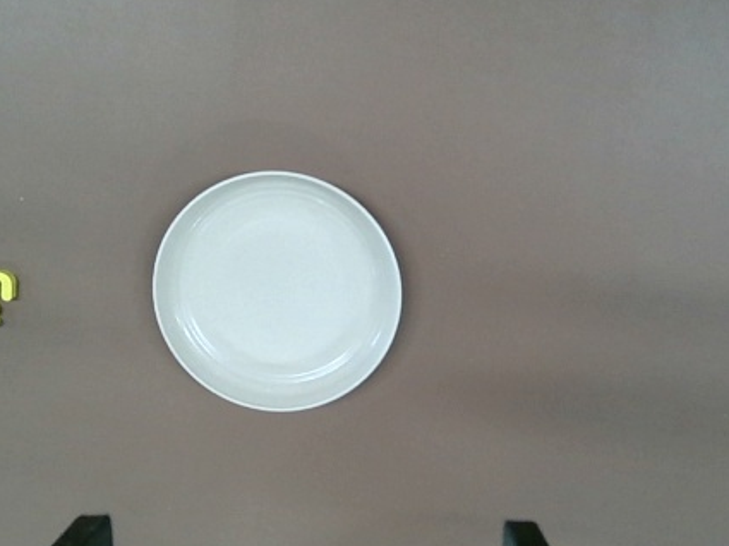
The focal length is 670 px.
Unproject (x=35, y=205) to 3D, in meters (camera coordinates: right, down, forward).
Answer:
(-0.269, -0.055, 0.538)

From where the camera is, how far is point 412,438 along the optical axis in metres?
0.584

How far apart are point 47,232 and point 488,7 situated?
392 mm

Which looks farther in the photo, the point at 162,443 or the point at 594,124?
the point at 162,443

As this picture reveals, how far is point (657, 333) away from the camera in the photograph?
0.557m

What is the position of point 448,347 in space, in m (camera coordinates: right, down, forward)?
(0.071, 0.063, 0.563)

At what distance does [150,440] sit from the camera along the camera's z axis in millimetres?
588

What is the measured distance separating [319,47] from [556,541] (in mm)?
478

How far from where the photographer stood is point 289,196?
52.6 centimetres

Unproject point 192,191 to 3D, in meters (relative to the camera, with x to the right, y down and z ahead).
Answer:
(-0.138, -0.065, 0.535)

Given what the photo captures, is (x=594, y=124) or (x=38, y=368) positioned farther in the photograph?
(x=38, y=368)

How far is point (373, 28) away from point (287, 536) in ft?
1.472

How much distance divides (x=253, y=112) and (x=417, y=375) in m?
0.255

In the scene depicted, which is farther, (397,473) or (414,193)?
(397,473)

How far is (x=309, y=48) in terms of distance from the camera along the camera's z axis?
508mm

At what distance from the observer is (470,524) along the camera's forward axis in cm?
60.3

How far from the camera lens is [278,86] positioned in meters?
0.515

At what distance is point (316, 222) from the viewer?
0.533 m

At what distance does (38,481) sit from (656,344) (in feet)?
1.851

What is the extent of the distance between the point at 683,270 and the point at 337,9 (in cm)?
34.6

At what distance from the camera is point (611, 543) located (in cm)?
60.4
